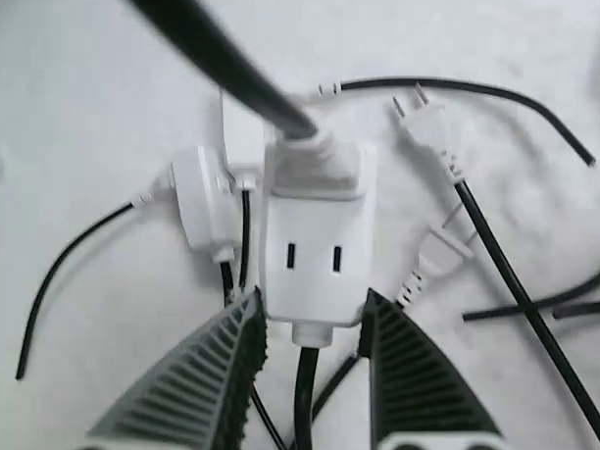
Operator: Is the surface at (544,305) at less than 14 cm from the camera?
Robot: no
Operator: The white two-slot outlet socket at pixel (314,248) — depth? Answer in cm. Leave out the unit.
Robot: 11.7
Operator: Distance from camera: which is greater, the surface at (189,289) or the surface at (547,373)?
Robot: surface at (189,289)
Operator: Please tell me whether the surface at (589,412) or the surface at (508,96) is farther from the camera.
Robot: surface at (508,96)
Operator: What's the distance to the surface at (439,297) from the camera position? Answer in cm. Leave out the unit.
Robot: 20.4
Operator: How far from the camera would you say the surface at (573,38) is? Answer in cm. Leave out the unit.
Robot: 20.3
Operator: I'd like to know the distance between the surface at (573,38) and the white two-slot outlet socket at pixel (314,248). Answer in cm. Leave out the unit.
Robot: 17.6
